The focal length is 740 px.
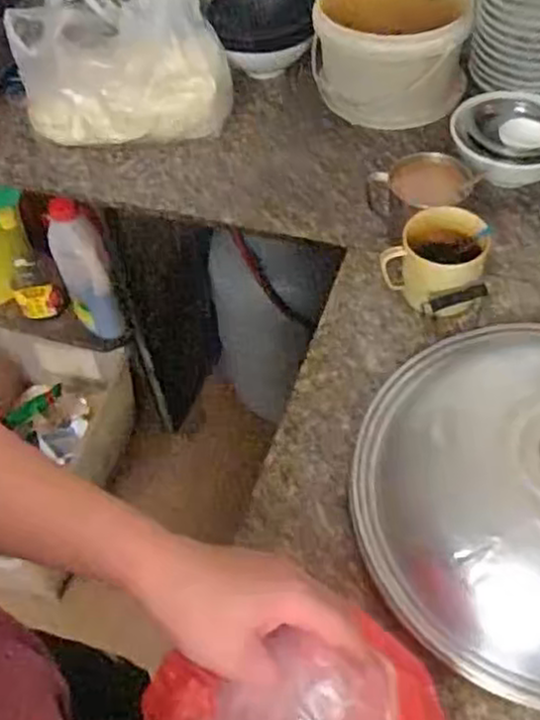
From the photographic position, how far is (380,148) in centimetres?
108.8

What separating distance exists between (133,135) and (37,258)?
0.40 m

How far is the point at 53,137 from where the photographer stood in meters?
1.15

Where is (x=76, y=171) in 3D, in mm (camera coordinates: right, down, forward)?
(-297, -293, 1125)

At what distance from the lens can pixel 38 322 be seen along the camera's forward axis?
1476mm

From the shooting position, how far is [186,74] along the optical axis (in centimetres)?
106.7

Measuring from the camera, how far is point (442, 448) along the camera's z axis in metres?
0.72

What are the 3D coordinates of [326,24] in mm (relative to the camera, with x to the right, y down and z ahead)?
(85, -504, 1073)

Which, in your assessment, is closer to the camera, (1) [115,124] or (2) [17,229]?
(1) [115,124]

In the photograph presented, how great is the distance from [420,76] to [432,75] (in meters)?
0.02

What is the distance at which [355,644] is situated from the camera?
0.49 m

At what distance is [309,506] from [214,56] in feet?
2.35

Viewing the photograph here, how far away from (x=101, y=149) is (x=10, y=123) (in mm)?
190

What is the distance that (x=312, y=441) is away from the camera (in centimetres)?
80.4

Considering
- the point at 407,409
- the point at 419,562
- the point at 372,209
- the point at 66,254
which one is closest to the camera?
the point at 419,562

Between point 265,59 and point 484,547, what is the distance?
0.84 m

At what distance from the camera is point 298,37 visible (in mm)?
1108

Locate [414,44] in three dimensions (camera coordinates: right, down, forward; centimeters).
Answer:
(20.1, -43.9, 99.4)

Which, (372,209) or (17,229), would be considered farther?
(17,229)

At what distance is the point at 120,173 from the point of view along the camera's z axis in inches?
43.44

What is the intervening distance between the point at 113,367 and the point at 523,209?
3.224 ft

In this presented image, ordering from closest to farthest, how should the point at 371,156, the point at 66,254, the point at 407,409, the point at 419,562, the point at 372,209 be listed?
the point at 419,562 < the point at 407,409 < the point at 372,209 < the point at 371,156 < the point at 66,254
